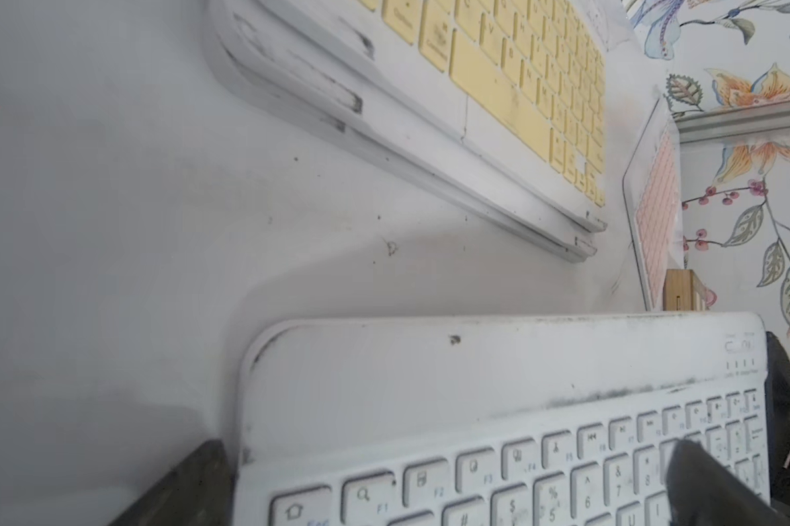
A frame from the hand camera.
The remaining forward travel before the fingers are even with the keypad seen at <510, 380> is 3 centimetres.
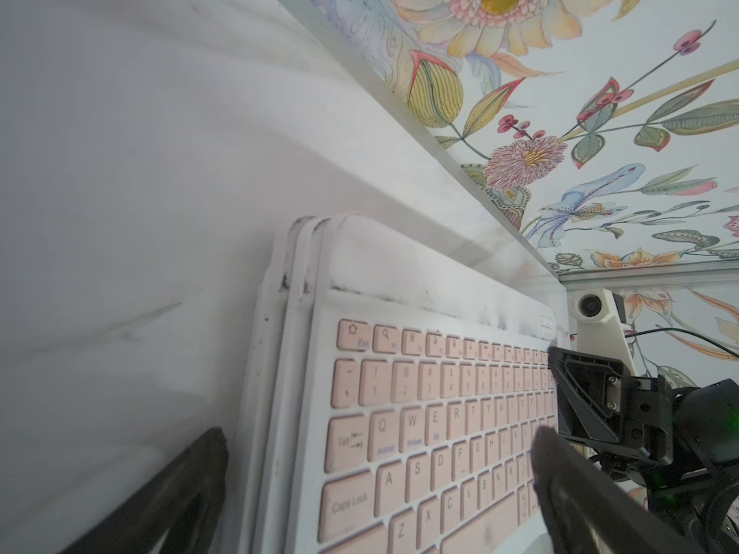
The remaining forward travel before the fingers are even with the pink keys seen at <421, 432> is 2 centimetres.
